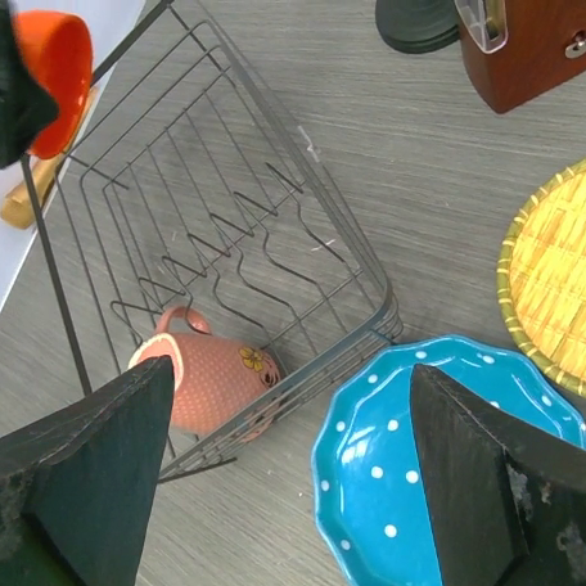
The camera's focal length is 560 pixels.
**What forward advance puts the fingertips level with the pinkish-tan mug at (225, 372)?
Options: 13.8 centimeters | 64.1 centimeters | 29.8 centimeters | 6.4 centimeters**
13.8 centimeters

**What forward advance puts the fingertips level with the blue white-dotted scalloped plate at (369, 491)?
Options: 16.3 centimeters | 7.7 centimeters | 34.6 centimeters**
7.7 centimeters

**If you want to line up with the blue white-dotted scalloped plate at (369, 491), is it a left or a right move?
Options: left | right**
right

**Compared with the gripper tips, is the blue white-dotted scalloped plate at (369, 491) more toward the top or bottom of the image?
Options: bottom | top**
bottom

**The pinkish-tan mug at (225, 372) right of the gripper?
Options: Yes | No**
No

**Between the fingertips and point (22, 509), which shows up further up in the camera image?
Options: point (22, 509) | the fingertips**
the fingertips

